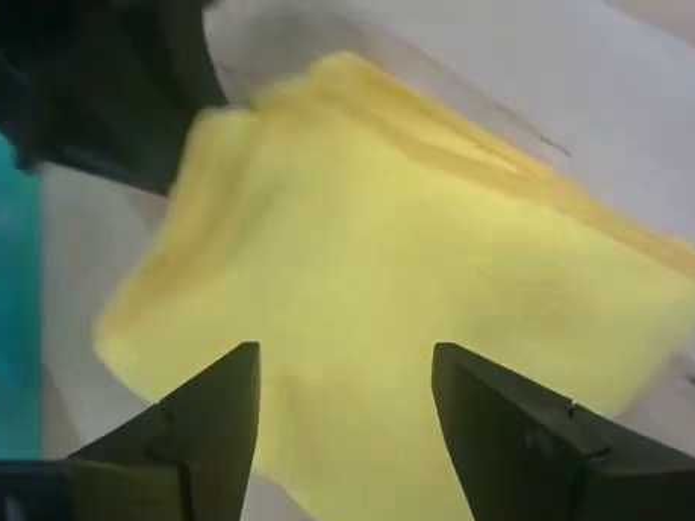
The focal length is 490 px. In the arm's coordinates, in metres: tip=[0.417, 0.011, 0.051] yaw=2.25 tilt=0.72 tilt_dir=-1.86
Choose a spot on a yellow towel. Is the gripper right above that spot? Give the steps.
Yellow towel: at (374, 237)
Spot straight below the gripper: (410, 367)
Offset right in the image ≈ -0.009 m
Offset up in the image ≈ 0.043 m
Image right, in the arm's axes = (cos(yaw), sin(yaw)) = (cos(2.25), sin(2.25)) = (-0.628, 0.778)
Image up, in the arm's axes = (-sin(yaw), cos(yaw)) = (-0.778, -0.628)
Move = offset right × image right + offset up × image up = -0.009 × (-0.628, 0.778) + 0.043 × (-0.778, -0.628) = (-0.028, -0.034) m
Goal = tip + move = (0.417, 0.011) + (-0.028, -0.034) = (0.389, -0.023) m
Distance to move = √((-0.028)² + (-0.034)²) = 0.044 m
Lined up (within 0.02 m)? 0.044 ≥ 0.02, so no
